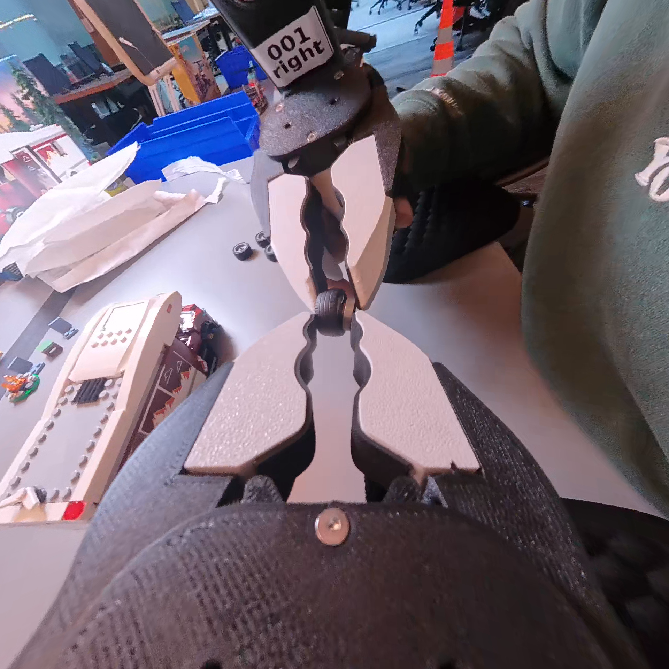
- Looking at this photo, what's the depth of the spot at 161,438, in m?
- The spot at 161,438 sits about 0.069 m away.
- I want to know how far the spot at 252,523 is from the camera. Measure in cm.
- Around 5.0 cm.
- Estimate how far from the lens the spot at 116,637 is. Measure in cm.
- It's about 3.8 cm away.
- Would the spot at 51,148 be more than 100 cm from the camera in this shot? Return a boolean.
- False
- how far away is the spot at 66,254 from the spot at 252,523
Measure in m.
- It comes to 0.555 m.
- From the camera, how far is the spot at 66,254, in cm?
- Estimated at 41.9 cm.
